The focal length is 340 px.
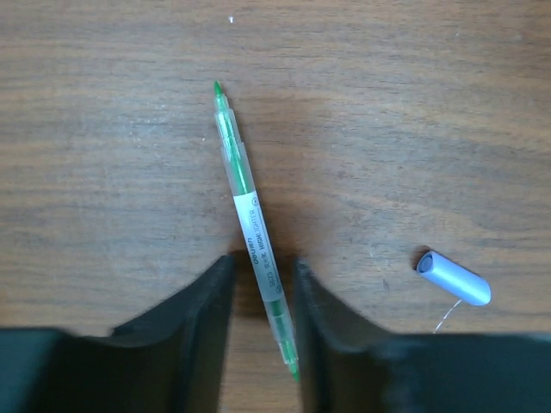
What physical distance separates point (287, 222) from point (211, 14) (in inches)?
3.48

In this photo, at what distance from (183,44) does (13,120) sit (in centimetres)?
7.9

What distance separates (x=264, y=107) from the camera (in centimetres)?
13.6

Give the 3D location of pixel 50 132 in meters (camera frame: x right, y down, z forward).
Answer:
(-0.097, -0.032, 0.139)

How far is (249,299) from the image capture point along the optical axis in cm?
15.4

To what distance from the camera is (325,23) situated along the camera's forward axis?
0.424 feet

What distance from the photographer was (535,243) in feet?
0.480

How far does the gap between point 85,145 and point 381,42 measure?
128 millimetres

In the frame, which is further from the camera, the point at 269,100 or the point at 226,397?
the point at 226,397

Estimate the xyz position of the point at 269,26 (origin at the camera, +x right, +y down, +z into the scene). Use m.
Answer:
(-0.005, -0.071, 0.130)

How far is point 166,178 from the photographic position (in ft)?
0.468

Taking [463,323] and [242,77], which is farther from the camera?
[463,323]

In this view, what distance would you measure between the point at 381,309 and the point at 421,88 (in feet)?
0.319

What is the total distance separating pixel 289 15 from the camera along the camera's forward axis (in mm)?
129

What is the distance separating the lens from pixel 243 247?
0.488 ft

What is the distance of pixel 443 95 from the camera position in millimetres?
134

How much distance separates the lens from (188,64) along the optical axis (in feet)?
0.437

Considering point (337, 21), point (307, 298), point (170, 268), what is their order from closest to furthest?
1. point (307, 298)
2. point (337, 21)
3. point (170, 268)

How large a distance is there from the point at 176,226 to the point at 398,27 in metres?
0.122

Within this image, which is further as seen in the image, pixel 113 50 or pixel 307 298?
pixel 113 50

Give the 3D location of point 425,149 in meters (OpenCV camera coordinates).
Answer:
(0.060, -0.025, 0.139)

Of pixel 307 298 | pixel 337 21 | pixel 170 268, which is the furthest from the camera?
pixel 170 268

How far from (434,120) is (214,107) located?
0.090 m
